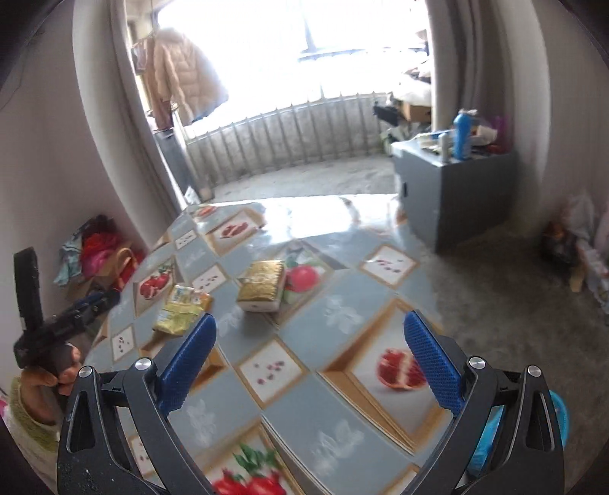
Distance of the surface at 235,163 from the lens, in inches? 87.8
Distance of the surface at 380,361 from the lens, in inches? 8.2
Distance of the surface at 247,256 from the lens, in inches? 15.4
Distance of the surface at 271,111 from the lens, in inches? 73.4
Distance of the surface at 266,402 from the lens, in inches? 7.8
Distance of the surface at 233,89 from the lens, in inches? 67.4
